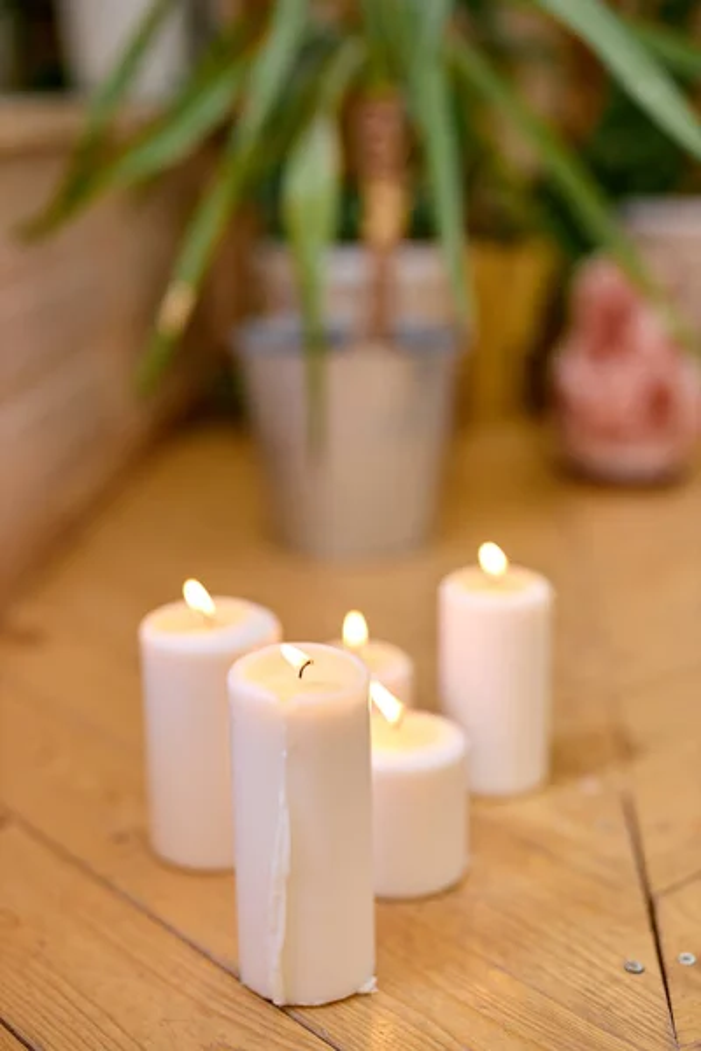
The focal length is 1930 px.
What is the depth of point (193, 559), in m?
1.504
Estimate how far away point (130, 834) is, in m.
1.088
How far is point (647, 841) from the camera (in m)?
1.070
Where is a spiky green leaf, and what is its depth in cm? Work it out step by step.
Position in the image: (549, 156)
Opposite edges: (458, 42), (647, 282)
Span in pixels = √((647 − 458)² + (282 − 42)²) = 305 px
Physical span ≈ 21.7 cm
Distance from the camera = focal length × physical span / span in pixels = 1930 × 21.7 / 305 = 137.3 cm
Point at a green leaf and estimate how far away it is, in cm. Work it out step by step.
Position in the image: (318, 209)
Opposite edges: (311, 437), (346, 41)
Span in pixels = √((346 − 311)² + (437 − 41)²) = 398 px
Physical span ≈ 26.4 cm
Distance from the camera = focal length × physical span / span in pixels = 1930 × 26.4 / 398 = 128.0 cm
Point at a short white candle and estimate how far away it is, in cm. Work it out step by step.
Position in the image: (304, 824)
Opposite edges: (297, 648), (311, 1002)
Span in pixels = √((311 − 297)² + (1002 − 648)²) = 354 px
Physical span ≈ 17.1 cm
Distance from the camera = focal length × physical span / span in pixels = 1930 × 17.1 / 354 = 93.2 cm
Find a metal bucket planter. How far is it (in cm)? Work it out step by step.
Position in the image: (356, 435)
Opposite edges: (337, 330), (370, 554)
Span in pixels = √((370 − 337)² + (554 − 330)²) = 226 px
Physical span ≈ 17.2 cm
Distance from the camera = focal length × physical span / span in pixels = 1930 × 17.2 / 226 = 146.9 cm
